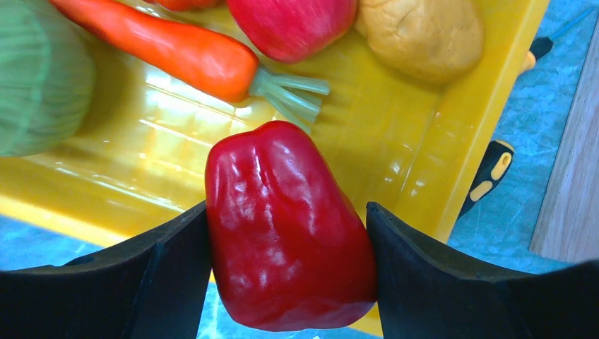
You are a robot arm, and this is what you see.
What's the z-distance of the surface at (167, 124) from the camera?
A: 22.9 centimeters
B: 10.7 centimeters
C: 49.4 centimeters
Answer:
A: 22.9 centimeters
farther from camera: the surface at (288, 119) or the surface at (176, 292)?
A: the surface at (176, 292)
B: the surface at (288, 119)
Answer:
B: the surface at (288, 119)
The surface at (82, 143) is it farther from camera than the surface at (261, 240)?
A: Yes
B: No
Answer:
A: Yes
What depth would a depth sensor at the camera report for the surface at (565, 306)?
A: 2.7 centimeters
B: 3.9 centimeters
Answer:
B: 3.9 centimeters
